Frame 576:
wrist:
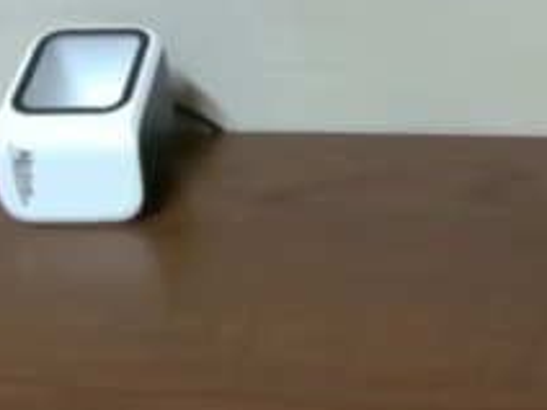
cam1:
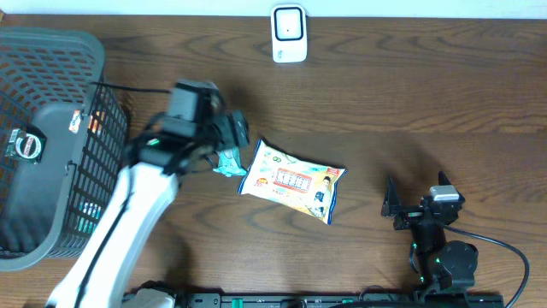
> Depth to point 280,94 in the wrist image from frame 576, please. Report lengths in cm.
61.7 centimeters
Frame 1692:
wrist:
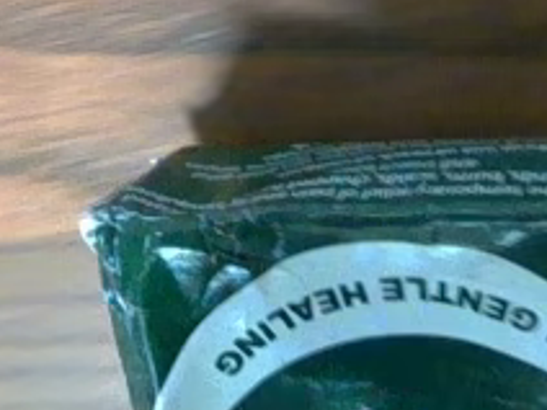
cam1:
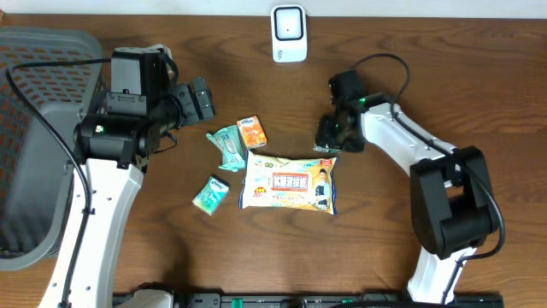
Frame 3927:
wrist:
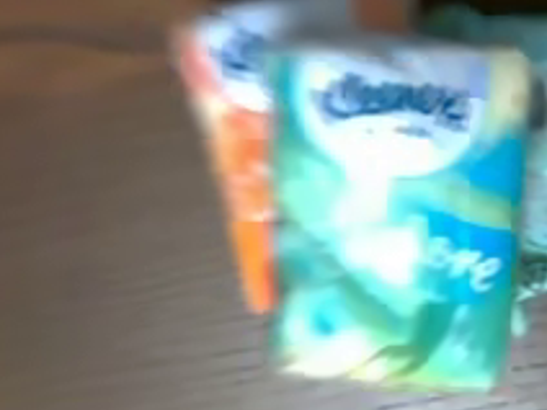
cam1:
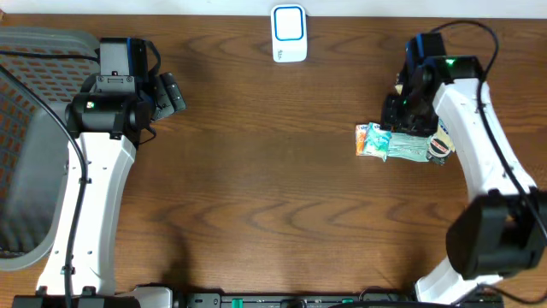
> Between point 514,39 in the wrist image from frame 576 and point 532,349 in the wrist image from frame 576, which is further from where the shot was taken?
point 514,39 in the wrist image from frame 576
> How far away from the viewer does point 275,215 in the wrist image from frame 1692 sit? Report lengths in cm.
7.9 centimeters
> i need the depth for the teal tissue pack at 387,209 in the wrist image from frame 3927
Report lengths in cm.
16.7 centimeters
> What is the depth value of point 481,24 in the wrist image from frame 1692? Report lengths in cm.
9.0 centimeters
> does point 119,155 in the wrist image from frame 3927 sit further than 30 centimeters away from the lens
no
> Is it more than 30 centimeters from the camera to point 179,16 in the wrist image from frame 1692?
no
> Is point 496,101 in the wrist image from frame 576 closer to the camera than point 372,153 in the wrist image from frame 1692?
no
